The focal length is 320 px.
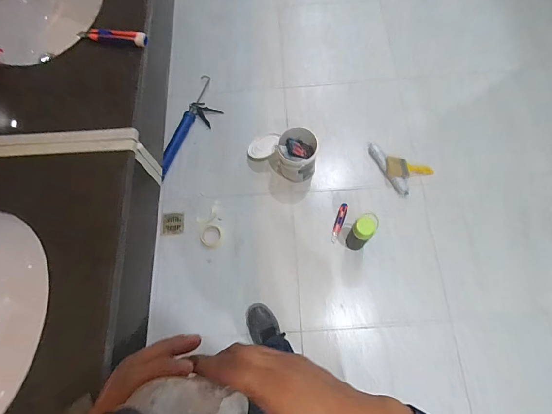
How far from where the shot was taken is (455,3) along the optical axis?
188.5cm

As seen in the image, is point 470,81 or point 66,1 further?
point 470,81

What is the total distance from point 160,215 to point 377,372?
1147 mm

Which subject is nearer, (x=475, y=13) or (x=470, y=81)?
(x=470, y=81)

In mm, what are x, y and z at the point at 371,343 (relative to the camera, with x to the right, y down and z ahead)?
(381, 544, 1283)

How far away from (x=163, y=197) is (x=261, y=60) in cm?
89.3

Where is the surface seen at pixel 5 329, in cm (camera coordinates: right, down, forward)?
(-65.2, 29.5, 79.6)

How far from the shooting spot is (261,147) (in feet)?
4.985

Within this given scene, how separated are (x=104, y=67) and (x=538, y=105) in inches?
71.13

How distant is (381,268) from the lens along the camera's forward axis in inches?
54.18

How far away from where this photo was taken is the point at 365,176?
1509 millimetres

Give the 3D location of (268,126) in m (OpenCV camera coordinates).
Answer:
(-0.036, -0.413, 1.658)

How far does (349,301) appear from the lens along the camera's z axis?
4.438 feet

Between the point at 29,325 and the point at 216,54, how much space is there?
1466 millimetres

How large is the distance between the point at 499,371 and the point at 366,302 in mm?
550

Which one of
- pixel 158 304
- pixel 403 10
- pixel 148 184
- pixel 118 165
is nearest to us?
pixel 118 165

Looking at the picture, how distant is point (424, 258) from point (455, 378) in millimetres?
463

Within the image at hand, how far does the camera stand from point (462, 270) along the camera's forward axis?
1.370 meters

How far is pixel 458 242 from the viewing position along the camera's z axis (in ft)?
4.687

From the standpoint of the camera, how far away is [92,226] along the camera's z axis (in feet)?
2.197

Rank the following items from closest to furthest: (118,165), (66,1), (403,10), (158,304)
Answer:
(118,165)
(66,1)
(158,304)
(403,10)

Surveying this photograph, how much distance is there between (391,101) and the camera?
1.619 m

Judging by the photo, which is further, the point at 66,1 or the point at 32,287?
the point at 66,1
